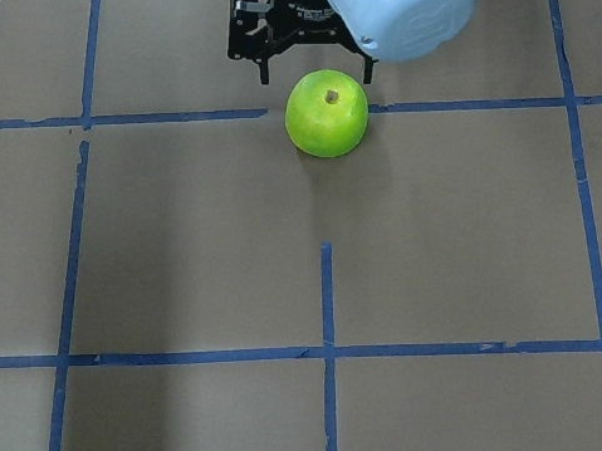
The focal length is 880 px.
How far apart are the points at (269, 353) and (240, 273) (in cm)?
8.0
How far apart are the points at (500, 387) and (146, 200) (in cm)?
37.3
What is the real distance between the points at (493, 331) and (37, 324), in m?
0.417
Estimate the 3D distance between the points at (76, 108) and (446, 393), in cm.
45.9
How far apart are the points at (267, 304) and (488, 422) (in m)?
0.218
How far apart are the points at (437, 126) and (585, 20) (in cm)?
19.6
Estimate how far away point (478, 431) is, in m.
0.750
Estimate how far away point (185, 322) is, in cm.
80.2
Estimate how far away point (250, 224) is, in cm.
83.8
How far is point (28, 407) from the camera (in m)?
0.779
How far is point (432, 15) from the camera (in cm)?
49.1
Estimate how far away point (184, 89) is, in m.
0.902
